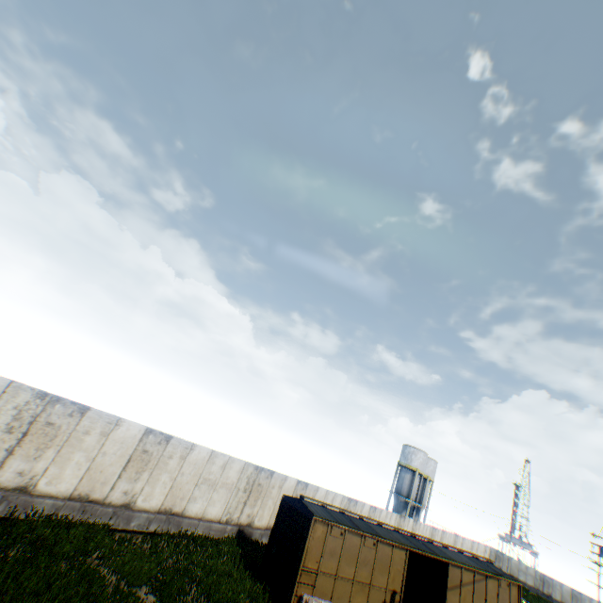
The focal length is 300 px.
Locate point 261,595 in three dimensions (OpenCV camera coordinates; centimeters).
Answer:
(-153, 1128, 1155)

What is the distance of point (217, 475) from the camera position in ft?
49.4

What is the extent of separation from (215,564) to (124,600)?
4.44 m

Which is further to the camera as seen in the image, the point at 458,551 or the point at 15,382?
the point at 458,551

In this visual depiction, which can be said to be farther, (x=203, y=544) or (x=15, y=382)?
(x=203, y=544)

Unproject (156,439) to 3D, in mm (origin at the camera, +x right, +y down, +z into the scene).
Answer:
(-6183, 5901, 12891)

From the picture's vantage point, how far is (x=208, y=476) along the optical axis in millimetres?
14719

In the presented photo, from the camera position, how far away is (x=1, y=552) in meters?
8.02

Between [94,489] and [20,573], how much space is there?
3666 mm

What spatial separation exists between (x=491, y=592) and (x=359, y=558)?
8107 mm

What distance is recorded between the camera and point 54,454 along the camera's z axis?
10.4 meters

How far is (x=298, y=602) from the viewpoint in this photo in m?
11.1

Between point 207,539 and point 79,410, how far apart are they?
8.91 metres

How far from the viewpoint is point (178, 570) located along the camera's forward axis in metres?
11.1

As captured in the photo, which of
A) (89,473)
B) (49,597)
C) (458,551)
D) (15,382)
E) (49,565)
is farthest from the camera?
(458,551)

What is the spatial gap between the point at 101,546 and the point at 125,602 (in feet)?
8.35

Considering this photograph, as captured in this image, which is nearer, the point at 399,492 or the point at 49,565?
the point at 49,565

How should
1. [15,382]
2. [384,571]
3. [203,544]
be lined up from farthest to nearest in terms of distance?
[203,544] > [384,571] > [15,382]

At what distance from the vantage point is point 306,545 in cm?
1168

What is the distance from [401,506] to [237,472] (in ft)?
142

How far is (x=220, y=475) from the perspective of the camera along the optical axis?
15.2 metres

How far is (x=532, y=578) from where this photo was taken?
5466cm

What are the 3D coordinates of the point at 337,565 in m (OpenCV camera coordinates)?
(1.44, 10.51, 11.99)
